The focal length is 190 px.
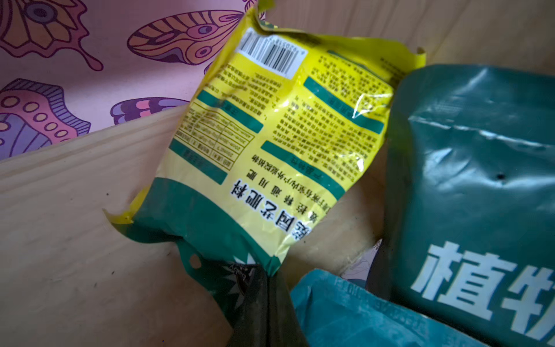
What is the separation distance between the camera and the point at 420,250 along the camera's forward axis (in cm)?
8.4

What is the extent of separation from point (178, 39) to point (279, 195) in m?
0.311

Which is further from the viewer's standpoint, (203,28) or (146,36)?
(203,28)

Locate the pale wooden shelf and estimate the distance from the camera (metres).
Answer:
[75,224], 0.117 metres

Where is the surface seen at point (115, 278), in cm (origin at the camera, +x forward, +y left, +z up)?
(10.2, 8.1, -5.4)

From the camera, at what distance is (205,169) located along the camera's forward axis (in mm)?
90

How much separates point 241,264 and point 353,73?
0.298 ft

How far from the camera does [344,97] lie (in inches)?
3.28

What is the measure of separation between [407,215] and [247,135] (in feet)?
0.254

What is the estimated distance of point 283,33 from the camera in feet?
0.281

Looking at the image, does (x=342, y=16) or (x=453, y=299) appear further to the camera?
(x=342, y=16)

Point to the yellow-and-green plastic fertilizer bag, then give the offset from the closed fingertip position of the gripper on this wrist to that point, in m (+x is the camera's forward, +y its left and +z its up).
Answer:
(263, 129), offset (-0.009, 0.002, 0.067)

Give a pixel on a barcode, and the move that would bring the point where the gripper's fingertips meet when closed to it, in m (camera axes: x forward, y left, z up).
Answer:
(270, 54), offset (-0.009, -0.001, 0.099)

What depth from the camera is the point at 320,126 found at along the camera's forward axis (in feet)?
0.277

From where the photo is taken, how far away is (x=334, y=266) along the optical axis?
0.112m

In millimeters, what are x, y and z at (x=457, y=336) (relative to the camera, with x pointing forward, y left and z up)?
(74, -72, -59)

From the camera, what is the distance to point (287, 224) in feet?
0.272

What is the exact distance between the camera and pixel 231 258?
0.085 metres

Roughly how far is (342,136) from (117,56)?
31.4 centimetres

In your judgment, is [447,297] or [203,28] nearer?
[447,297]
